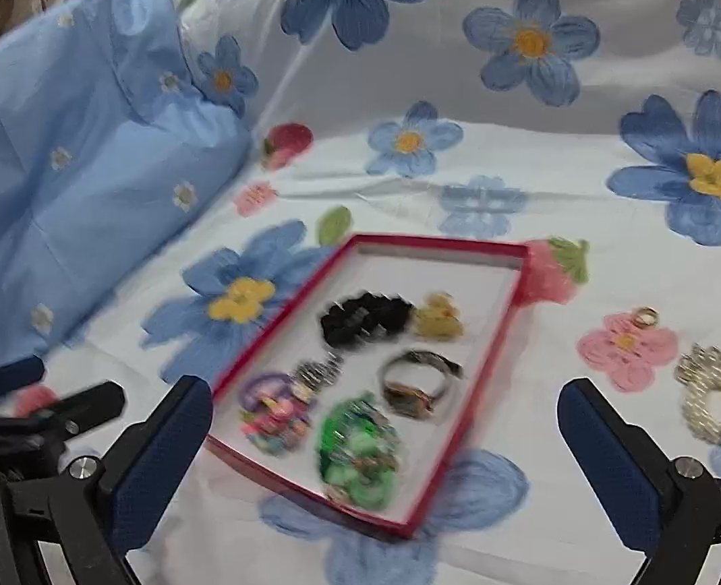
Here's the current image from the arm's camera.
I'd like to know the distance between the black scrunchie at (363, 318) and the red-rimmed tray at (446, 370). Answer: Measured point to point, the black scrunchie at (363, 318) and the red-rimmed tray at (446, 370) are 0.096 m apart.
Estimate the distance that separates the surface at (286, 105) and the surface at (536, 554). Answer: Between the surface at (286, 105) and the surface at (536, 554), the distance is 0.709 m.
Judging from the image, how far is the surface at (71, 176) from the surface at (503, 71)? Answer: The straight-line distance between the surface at (71, 176) and the surface at (503, 71) is 0.751 m.
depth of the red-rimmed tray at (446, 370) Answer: Looking through the camera, the red-rimmed tray at (446, 370) is about 0.318 m away.
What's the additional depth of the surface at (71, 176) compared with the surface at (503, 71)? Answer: From the camera, the surface at (71, 176) is more distant than the surface at (503, 71) by 0.146 m.
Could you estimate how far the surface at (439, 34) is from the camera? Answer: The z-distance from the camera to the surface at (439, 34) is 0.475 m.
